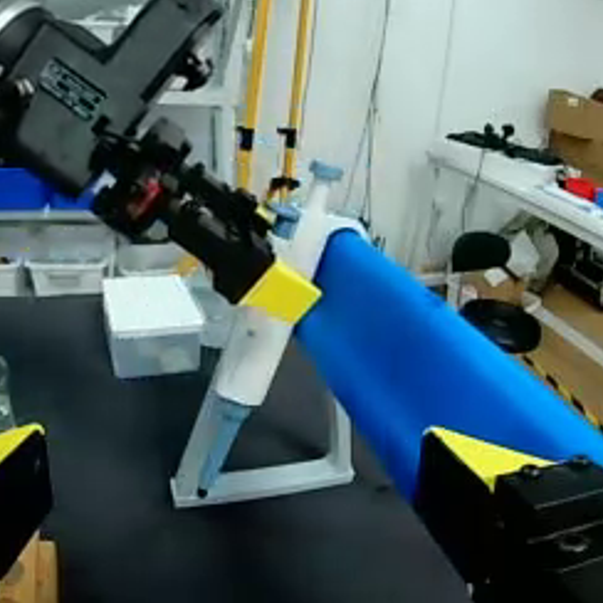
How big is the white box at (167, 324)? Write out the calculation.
True span ~ 10.6 cm
Edge pixels: (107, 330), (203, 321)
Span in the image = sqrt((203 - 107)**2 + (330 - 321)**2) = 96 px
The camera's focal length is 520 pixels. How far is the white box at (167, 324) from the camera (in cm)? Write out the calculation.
Depth = focal length * true span / span in the image = 520 * 10.6 / 96 = 57.4 cm
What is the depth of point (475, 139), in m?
2.154
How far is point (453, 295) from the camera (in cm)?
220.2
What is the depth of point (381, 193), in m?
2.736
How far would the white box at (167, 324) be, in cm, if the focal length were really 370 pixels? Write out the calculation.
Depth = focal length * true span / span in the image = 370 * 10.6 / 96 = 40.9 cm
